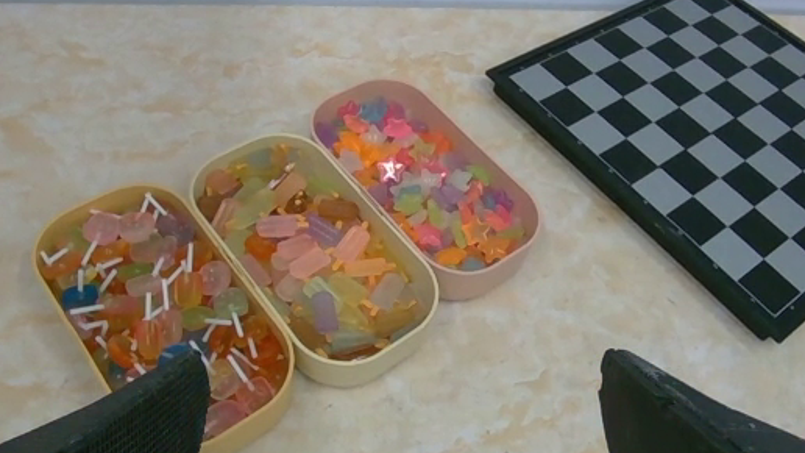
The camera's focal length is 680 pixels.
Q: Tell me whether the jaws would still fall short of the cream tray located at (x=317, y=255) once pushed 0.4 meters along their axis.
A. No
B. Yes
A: A
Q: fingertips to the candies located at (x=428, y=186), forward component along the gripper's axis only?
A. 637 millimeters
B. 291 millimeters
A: B
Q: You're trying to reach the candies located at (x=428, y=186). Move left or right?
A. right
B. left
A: A
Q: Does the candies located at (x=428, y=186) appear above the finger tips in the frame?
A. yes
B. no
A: A
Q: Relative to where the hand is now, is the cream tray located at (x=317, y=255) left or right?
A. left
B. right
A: A
